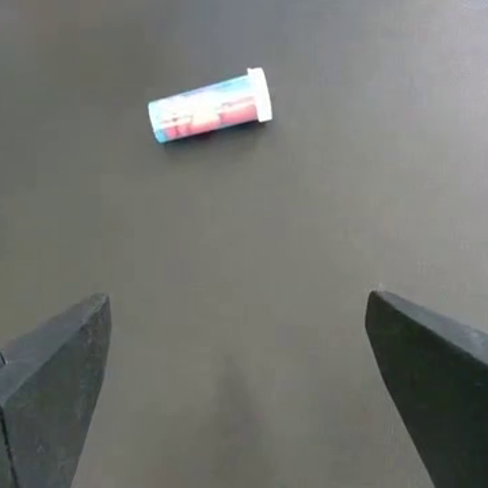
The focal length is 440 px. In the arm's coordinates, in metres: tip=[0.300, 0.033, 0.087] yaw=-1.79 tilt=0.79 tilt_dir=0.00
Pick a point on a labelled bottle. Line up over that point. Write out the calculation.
Labelled bottle: at (210, 105)
Going straight down, the gripper lands at: (276, 367)
Error right in the picture ≈ -0.025 m
Error up in the picture ≈ 0.131 m
Picture right, in the arm's axes = (cos(yaw), sin(yaw)) = (cos(-1.79), sin(-1.79)) = (-0.217, -0.976)
Picture up, in the arm's axes = (-sin(yaw), cos(yaw)) = (0.976, -0.217)
Move = error right × picture right + error up × picture up = -0.025 × (-0.217, -0.976) + 0.131 × (0.976, -0.217) = (0.133, -0.004) m
New position = tip + move = (0.300, 0.033) + (0.133, -0.004) = (0.433, 0.029) m
Length of the move = √(0.133² + (-0.004)²) = 0.133 m
Lined up before moving (within 0.02 m)? 0.133 ≥ 0.02, so no
